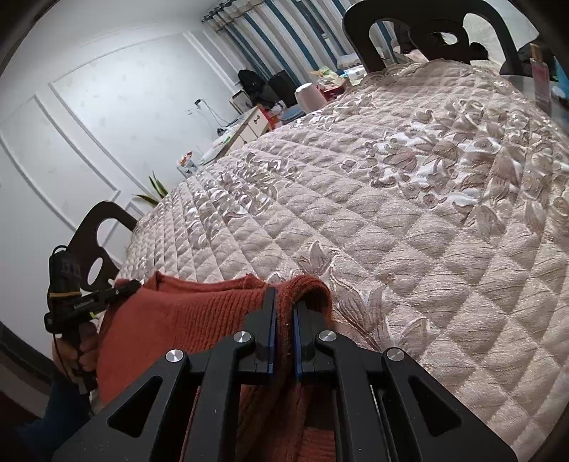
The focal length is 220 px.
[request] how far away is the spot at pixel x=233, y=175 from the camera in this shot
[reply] around 355 mm
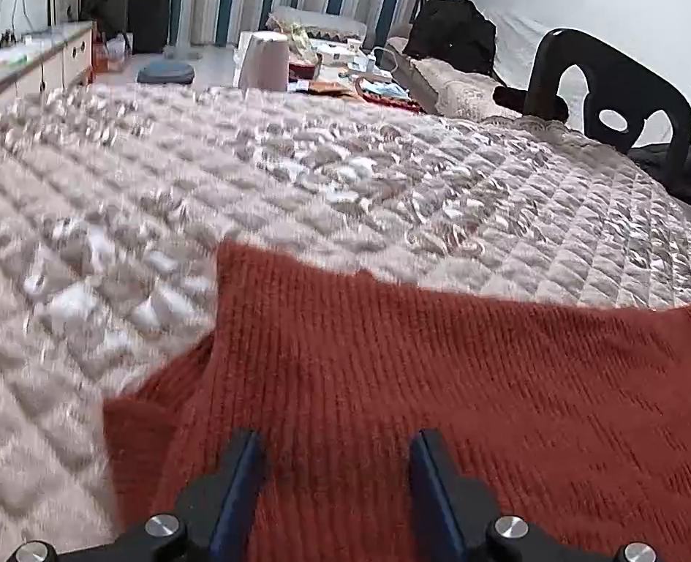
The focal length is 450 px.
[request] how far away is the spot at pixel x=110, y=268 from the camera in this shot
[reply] around 204 mm
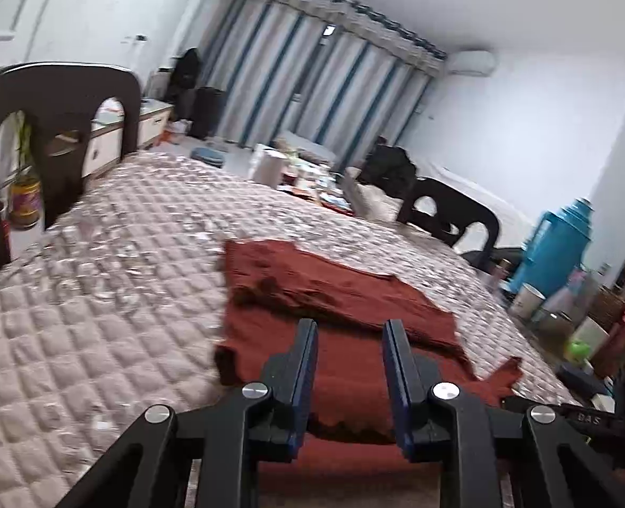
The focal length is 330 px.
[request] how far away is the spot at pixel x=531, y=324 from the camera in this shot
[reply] around 694 mm
